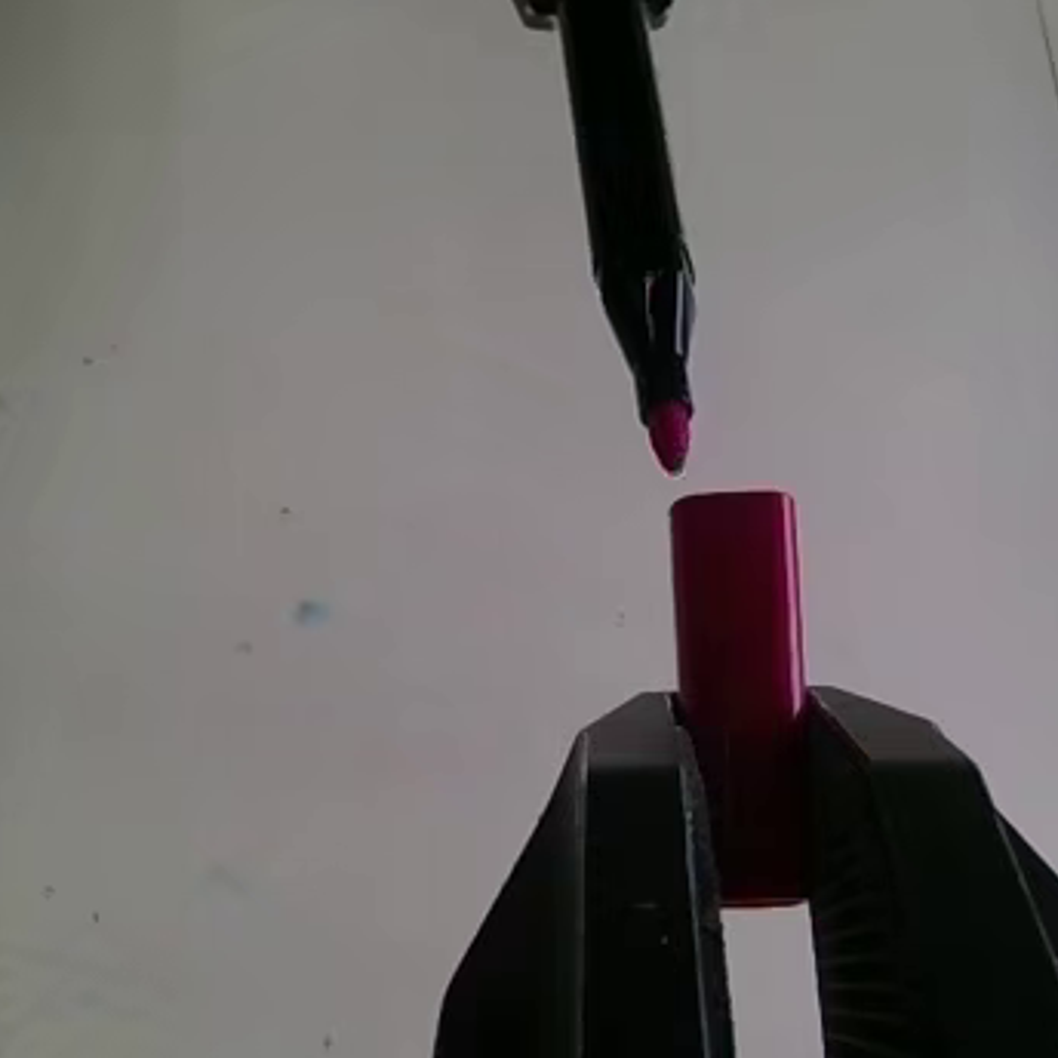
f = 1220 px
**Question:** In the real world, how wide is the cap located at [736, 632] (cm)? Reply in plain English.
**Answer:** From the image, the width of the cap located at [736, 632] is estimated at 1 cm.

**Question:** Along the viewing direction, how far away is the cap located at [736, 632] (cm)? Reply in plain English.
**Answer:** The cap located at [736, 632] sits 10 cm from the camera.

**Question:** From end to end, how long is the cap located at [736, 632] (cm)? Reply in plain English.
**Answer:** Physically, the cap located at [736, 632] is about 3 cm in length.

